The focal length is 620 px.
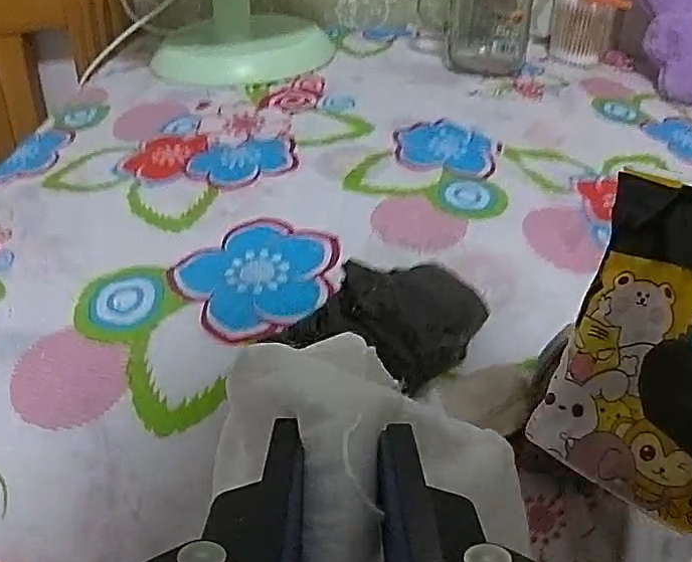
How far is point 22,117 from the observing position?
26.65 inches

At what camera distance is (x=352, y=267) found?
0.243 metres

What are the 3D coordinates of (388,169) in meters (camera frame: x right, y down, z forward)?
(0.027, -0.070, 0.384)

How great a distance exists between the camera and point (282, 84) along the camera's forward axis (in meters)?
0.501

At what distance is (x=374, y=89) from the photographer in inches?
19.22

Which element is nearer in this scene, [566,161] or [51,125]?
[566,161]

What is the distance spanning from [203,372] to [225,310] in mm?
39

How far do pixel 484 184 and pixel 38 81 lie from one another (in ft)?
1.900

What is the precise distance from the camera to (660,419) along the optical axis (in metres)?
0.111

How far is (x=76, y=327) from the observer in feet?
0.884

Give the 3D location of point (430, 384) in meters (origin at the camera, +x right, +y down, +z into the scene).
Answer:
(0.033, 0.040, 0.234)

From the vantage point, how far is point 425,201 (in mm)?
356

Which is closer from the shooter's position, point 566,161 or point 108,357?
point 108,357

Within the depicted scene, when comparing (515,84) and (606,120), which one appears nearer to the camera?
(606,120)

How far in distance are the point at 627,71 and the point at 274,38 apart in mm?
356

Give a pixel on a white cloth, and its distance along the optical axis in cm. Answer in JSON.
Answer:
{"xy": [330, 391], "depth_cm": 11.7}

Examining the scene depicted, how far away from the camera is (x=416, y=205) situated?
35.1cm

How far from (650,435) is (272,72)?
456 millimetres
